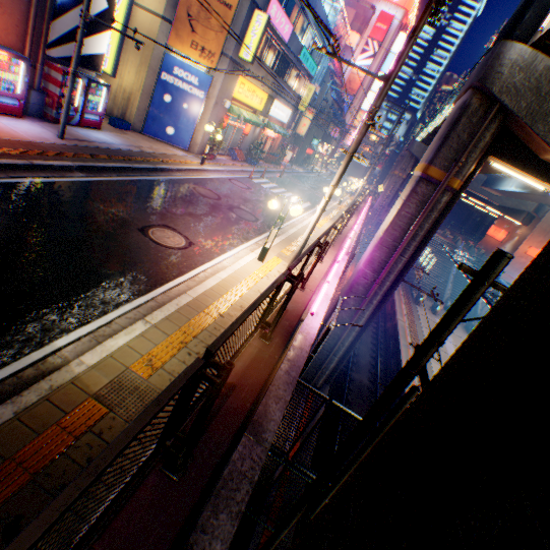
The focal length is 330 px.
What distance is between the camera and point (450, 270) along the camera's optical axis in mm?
41862

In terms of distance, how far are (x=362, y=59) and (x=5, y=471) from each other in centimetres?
6906

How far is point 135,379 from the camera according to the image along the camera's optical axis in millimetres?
4909

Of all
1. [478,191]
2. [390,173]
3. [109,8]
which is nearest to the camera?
[109,8]

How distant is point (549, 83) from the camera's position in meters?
9.62

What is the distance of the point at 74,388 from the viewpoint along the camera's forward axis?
440 cm

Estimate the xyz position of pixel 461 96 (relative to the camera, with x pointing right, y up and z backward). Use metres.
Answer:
(7.30, 7.02, -12.25)

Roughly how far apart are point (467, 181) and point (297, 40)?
1904 centimetres

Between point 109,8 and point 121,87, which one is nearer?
point 109,8

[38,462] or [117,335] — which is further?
[117,335]

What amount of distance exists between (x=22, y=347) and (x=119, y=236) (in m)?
4.23

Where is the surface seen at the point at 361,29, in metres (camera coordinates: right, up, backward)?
(15.48, 43.68, -55.69)

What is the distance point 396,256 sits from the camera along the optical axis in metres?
12.8

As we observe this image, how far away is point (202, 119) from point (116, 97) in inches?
184

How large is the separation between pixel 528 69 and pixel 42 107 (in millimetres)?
17338

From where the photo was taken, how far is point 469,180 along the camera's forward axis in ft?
40.2

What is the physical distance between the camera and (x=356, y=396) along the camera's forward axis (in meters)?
19.1

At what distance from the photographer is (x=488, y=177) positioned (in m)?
36.6

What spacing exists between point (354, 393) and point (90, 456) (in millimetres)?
17505

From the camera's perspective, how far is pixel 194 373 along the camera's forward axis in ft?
8.11

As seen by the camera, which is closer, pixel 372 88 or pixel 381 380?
pixel 381 380

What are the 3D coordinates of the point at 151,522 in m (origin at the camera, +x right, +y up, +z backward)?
(-0.96, -1.94, -2.68)

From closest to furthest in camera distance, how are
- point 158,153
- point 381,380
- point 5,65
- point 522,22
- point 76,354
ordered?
1. point 76,354
2. point 522,22
3. point 5,65
4. point 158,153
5. point 381,380
